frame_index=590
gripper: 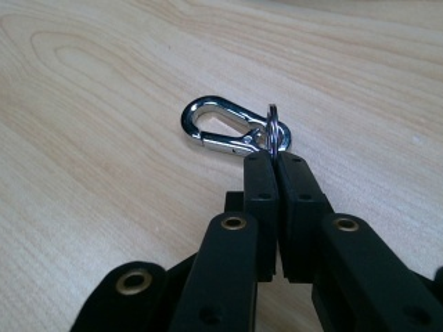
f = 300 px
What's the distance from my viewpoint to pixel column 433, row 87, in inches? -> 4.8 inches.
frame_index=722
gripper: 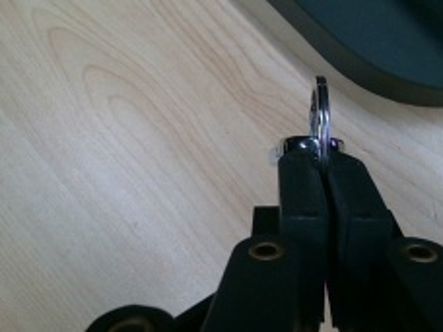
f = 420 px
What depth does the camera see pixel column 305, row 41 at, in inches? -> 8.2 inches.
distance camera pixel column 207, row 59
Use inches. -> 8.5 inches.
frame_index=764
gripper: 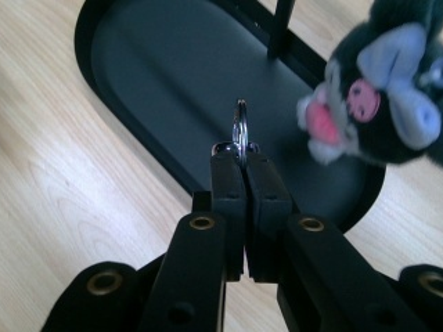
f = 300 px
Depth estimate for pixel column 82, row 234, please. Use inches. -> 10.4 inches.
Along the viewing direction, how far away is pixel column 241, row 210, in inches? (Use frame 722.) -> 8.0 inches.
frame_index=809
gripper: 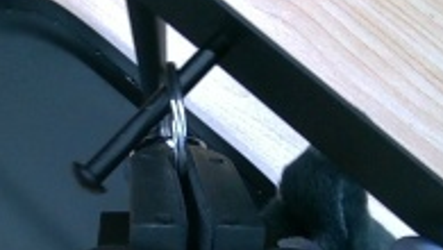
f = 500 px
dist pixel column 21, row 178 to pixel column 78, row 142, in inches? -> 1.5 inches.
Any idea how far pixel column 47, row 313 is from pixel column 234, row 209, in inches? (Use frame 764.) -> 10.4 inches.
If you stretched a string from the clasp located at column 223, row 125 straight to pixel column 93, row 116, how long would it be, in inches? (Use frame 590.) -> 2.4 inches.
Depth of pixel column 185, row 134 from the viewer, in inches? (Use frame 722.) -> 8.4 inches.
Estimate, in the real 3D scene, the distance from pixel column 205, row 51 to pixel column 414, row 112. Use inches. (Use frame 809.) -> 9.0 inches.
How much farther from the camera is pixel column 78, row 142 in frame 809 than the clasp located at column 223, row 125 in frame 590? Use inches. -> 5.8 inches.
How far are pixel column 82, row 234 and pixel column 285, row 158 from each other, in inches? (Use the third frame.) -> 7.6 inches.
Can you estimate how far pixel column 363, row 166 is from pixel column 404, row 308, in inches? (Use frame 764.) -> 9.1 inches.
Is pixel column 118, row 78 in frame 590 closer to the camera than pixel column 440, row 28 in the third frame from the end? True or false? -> True.
